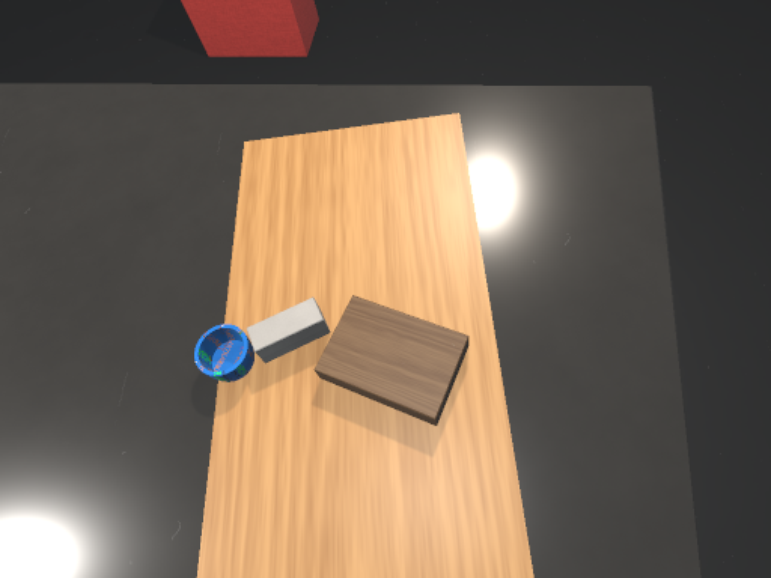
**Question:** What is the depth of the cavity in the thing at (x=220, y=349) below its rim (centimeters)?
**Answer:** 2.3

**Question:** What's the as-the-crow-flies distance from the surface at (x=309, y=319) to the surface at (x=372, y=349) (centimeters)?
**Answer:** 6.3

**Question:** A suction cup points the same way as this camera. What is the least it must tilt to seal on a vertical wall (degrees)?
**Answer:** 61

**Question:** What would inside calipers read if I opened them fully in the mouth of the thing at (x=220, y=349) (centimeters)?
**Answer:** 4.2

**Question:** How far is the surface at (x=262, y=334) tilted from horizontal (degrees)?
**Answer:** 0

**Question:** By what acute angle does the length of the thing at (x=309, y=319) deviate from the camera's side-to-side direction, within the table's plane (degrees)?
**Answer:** 25

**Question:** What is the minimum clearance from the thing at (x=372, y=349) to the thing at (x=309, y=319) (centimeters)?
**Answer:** 1.1

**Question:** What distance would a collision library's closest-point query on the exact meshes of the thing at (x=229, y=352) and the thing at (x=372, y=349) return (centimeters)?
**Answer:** 6.3

